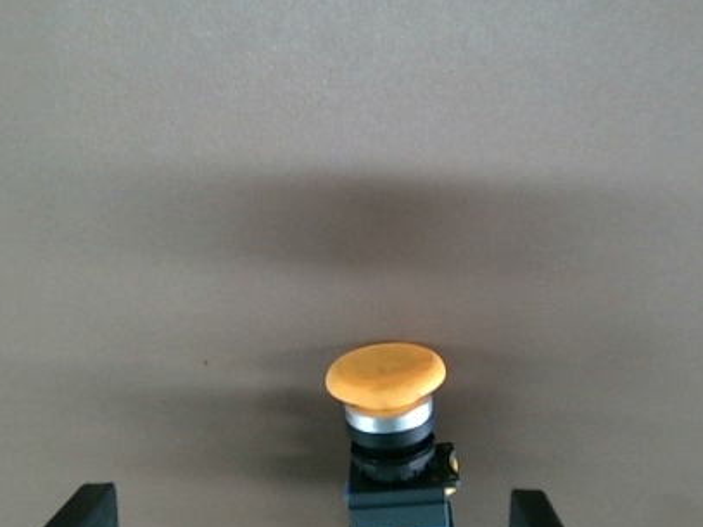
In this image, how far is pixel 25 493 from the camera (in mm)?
255

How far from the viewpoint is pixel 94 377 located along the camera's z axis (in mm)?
242

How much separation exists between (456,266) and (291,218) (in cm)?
5.8

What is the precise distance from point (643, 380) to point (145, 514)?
19.0 cm

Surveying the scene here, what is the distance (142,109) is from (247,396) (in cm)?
10.5

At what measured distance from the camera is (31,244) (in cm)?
23.2

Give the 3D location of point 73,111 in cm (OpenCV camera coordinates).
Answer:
(-9.2, -5.0, 22.1)

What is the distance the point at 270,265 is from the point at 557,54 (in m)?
0.116

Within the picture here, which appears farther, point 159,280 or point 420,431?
point 159,280

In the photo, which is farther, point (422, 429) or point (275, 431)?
point (275, 431)

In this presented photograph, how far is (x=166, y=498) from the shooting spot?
252mm

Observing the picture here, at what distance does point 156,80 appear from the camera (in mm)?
217

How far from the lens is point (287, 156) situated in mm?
221

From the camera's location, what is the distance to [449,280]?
0.747 ft

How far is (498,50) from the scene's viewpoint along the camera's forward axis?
0.688 feet

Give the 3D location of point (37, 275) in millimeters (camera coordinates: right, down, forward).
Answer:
(-110, 4, 234)

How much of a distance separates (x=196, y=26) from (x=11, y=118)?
0.229 ft

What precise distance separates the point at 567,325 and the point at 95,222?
6.52 inches

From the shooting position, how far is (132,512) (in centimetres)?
25.5

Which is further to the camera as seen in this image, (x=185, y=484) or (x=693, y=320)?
(x=185, y=484)

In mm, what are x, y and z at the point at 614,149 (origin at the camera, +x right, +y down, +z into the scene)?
(85, -37, 215)
